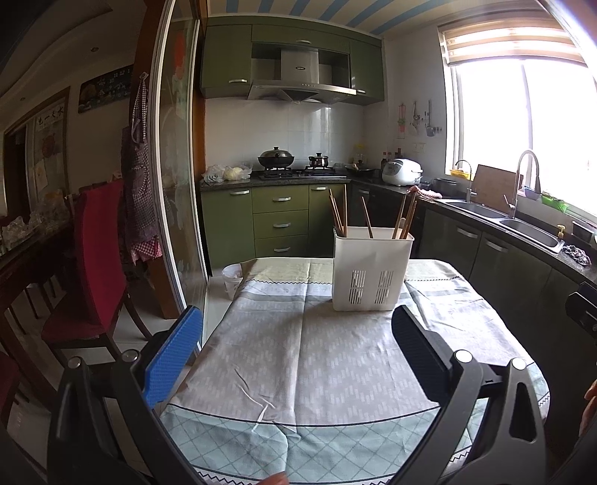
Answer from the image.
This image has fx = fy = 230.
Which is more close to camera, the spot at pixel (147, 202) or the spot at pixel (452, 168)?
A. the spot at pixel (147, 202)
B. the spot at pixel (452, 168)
A. the spot at pixel (147, 202)
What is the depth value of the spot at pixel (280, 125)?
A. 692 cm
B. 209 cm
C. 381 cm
B. 209 cm
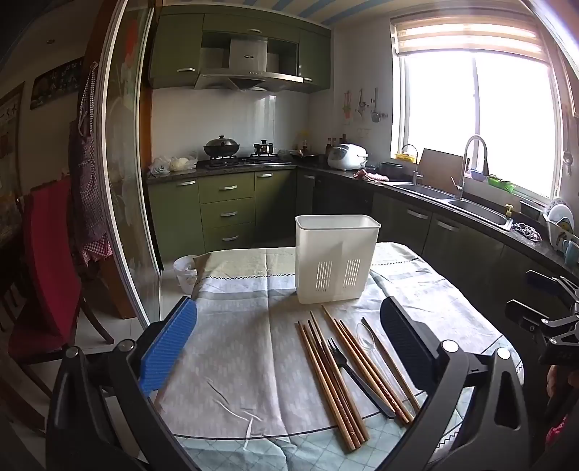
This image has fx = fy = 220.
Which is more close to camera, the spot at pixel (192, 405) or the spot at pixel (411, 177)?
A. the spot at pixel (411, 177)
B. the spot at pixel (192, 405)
B. the spot at pixel (192, 405)
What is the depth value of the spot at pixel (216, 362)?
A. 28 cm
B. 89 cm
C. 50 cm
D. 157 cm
A. 28 cm
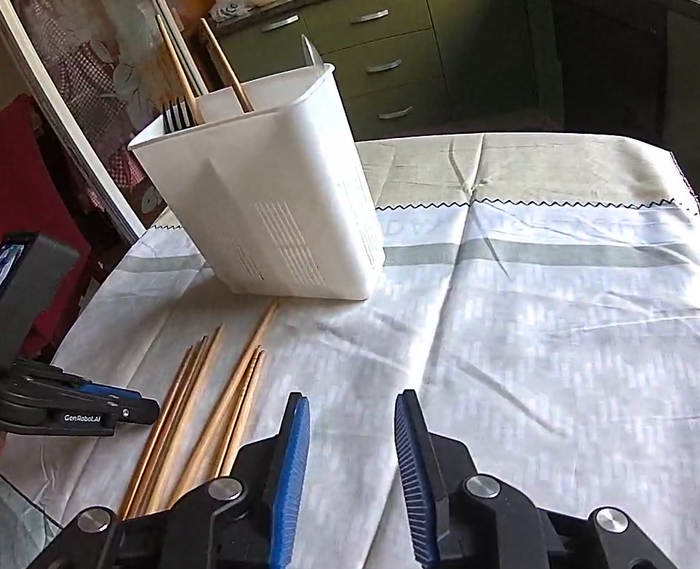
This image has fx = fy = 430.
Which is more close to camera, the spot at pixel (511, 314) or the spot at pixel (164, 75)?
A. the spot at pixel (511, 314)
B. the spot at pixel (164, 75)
A. the spot at pixel (511, 314)
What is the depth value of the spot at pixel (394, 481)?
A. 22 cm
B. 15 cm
A. 22 cm
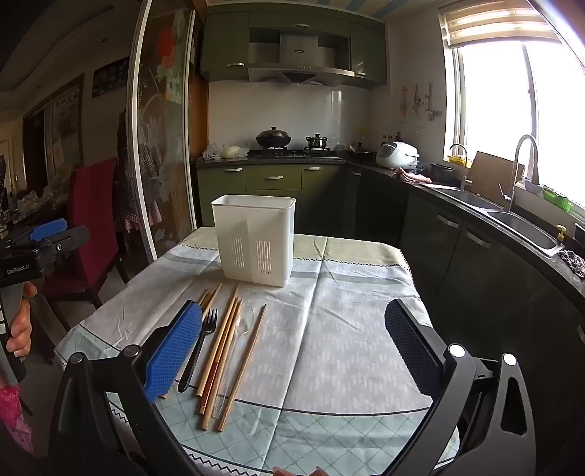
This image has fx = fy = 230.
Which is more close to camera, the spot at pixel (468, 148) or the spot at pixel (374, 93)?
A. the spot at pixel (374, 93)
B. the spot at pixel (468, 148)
B. the spot at pixel (468, 148)
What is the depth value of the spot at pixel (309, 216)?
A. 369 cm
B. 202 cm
B. 202 cm
